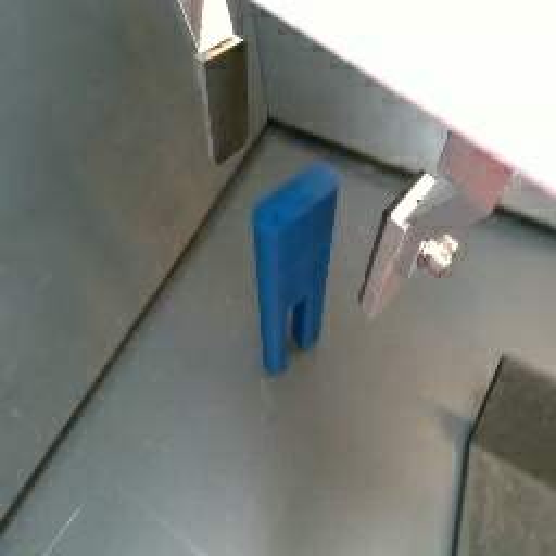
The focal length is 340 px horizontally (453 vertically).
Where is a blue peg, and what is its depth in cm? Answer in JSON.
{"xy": [294, 224], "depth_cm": 14.0}
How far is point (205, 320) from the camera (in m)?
0.233
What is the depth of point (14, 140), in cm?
18.8
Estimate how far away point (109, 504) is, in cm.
18.3
